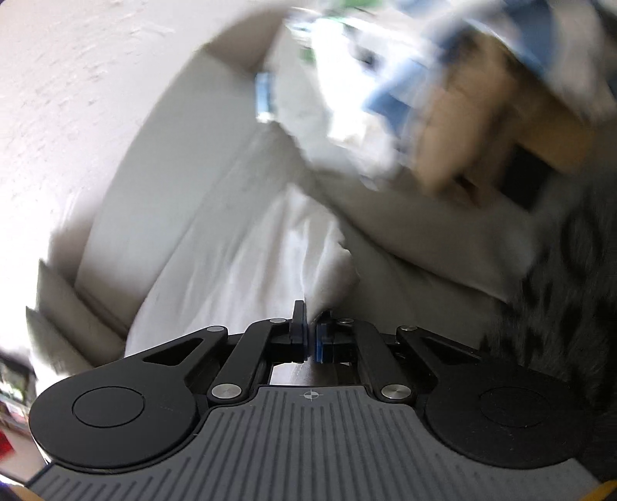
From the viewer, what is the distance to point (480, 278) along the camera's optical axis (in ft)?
0.46

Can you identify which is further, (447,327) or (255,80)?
(255,80)

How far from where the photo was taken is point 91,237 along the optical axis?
2.066 ft

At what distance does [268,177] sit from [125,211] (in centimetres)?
44.8

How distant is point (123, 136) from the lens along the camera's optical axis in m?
0.58

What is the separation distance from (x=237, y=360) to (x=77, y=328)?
103.9 cm

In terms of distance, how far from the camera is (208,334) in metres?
0.08

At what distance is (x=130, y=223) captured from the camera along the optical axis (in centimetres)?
60.0

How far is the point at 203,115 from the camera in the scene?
1.628 feet

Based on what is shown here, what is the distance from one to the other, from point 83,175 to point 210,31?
0.52m

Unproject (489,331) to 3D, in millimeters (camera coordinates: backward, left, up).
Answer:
(-125, -90, -44)

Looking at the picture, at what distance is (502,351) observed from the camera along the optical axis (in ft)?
0.37

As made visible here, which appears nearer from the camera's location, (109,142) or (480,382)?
(480,382)

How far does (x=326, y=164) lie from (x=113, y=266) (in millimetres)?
703

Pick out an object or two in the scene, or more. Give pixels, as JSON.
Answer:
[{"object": "white garment", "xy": [270, 262]}]

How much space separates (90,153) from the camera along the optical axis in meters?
0.57

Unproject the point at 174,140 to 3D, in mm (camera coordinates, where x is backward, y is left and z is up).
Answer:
(-516, 294, 222)

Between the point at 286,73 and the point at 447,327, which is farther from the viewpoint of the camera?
the point at 286,73
